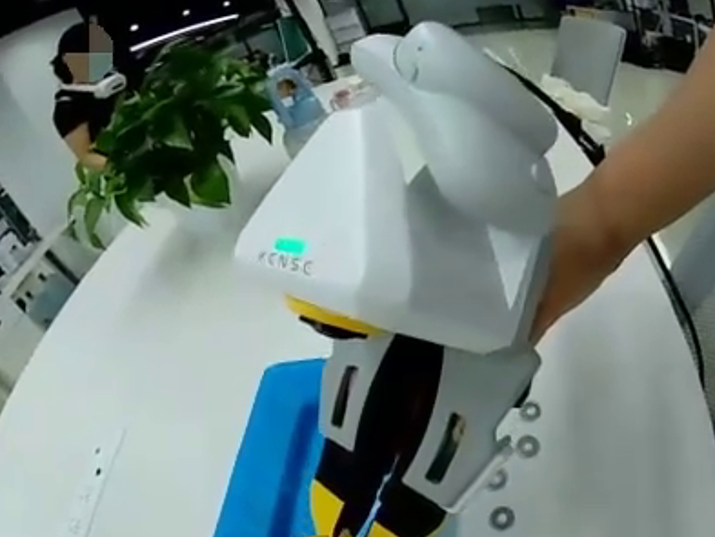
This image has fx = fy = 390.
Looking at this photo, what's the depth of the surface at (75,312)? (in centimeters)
70.1 cm.
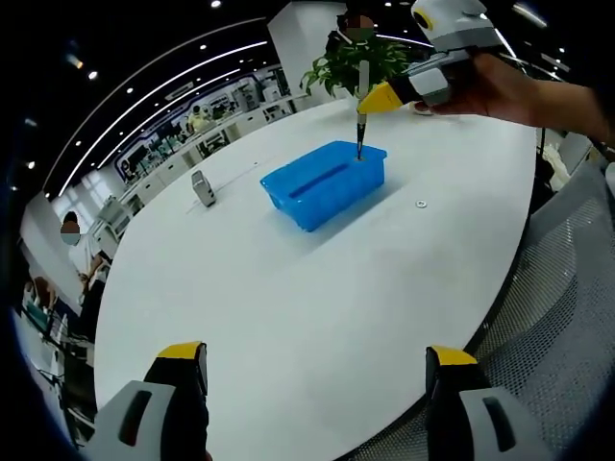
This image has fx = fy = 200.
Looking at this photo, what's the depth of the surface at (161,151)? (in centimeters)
311.4 cm.
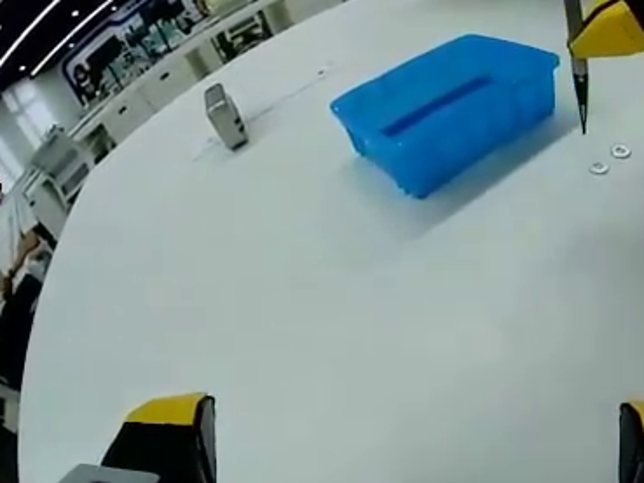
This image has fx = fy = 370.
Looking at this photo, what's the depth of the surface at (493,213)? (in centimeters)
22.2 cm.
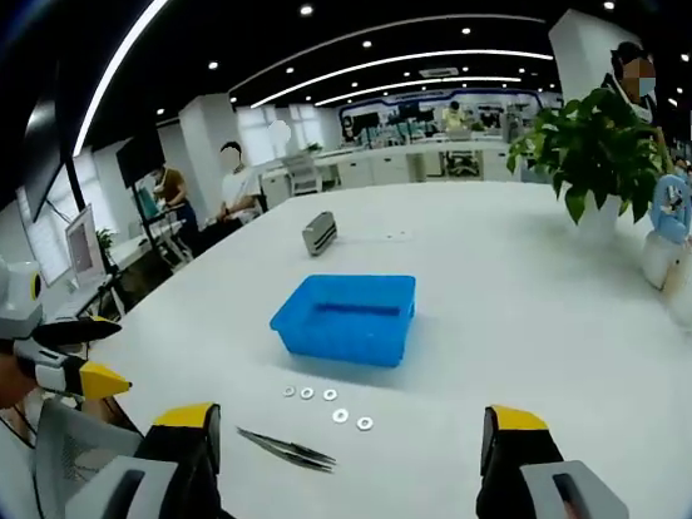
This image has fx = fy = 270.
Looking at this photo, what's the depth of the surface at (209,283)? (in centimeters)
59.2 cm.
